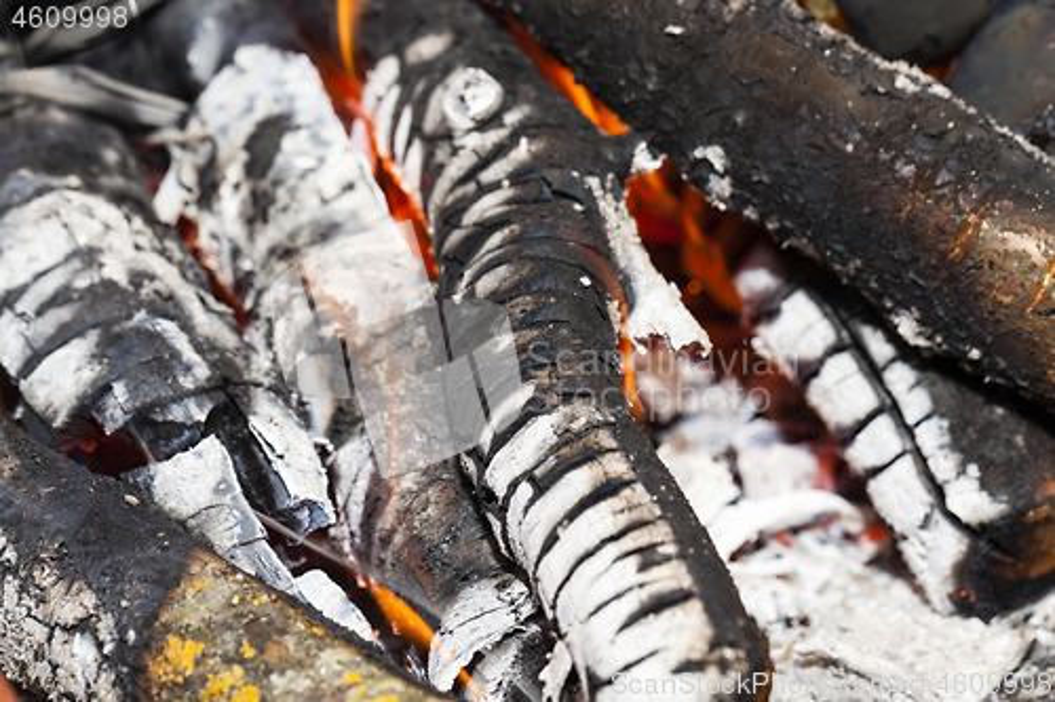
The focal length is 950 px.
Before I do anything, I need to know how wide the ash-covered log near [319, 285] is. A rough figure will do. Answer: Approx. 0.06 m
